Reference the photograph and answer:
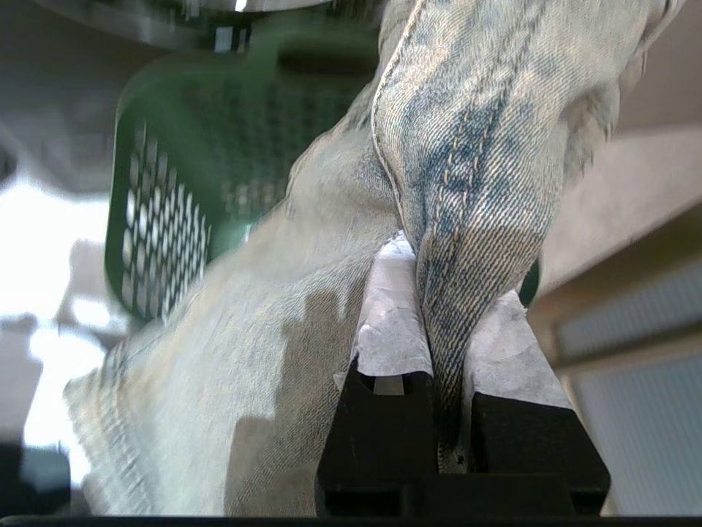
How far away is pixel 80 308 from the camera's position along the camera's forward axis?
26.94 inches

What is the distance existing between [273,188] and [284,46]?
0.765 feet

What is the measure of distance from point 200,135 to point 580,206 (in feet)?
2.012

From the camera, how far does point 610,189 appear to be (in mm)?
804

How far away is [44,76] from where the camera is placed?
0.484 m

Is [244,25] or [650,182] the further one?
[650,182]

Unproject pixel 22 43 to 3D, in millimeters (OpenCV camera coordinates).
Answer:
(-288, -193, 446)

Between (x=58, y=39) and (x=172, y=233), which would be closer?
(x=58, y=39)

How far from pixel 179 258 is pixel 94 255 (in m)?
0.203

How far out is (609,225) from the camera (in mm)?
792

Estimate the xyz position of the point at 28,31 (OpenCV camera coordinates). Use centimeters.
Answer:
(-27.5, -20.0, 43.5)

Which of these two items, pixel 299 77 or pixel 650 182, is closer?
pixel 299 77

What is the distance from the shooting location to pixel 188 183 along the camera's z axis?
23.17 inches

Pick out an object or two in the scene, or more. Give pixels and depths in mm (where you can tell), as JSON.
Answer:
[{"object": "basket", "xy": [171, 182], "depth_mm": 559}, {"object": "jeans", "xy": [464, 146]}]

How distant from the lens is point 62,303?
685 mm

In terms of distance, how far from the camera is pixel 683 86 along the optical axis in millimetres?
714

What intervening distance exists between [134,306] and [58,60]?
23.9 centimetres

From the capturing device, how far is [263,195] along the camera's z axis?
668mm
